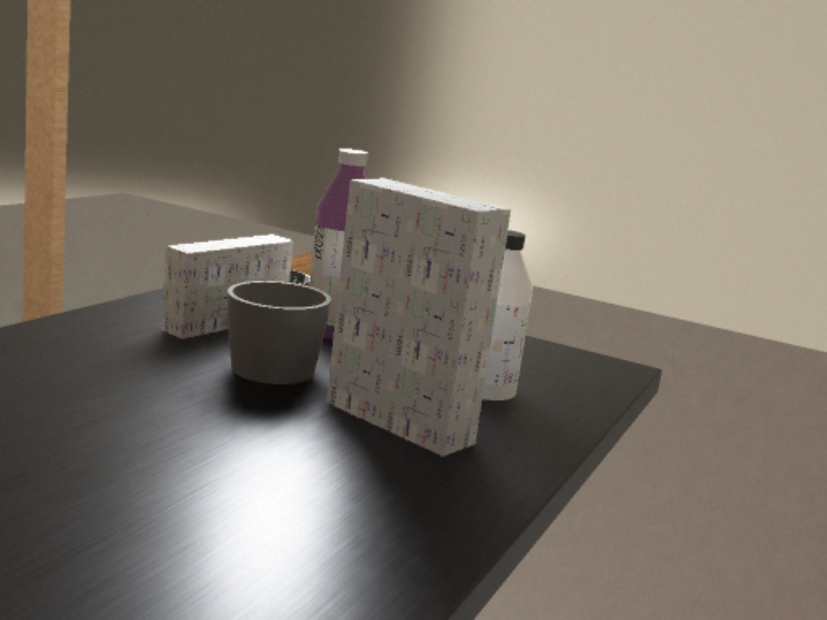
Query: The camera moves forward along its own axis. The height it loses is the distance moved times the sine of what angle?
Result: 15°
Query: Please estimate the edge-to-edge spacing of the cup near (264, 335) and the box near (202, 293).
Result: 6.6 centimetres
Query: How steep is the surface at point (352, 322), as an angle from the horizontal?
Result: 90°
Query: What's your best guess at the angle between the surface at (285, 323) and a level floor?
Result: 86°
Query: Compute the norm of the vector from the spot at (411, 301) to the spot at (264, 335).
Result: 16.1 centimetres
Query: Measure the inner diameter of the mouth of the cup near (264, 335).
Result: 8.7 centimetres
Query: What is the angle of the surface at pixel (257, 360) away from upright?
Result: 9°
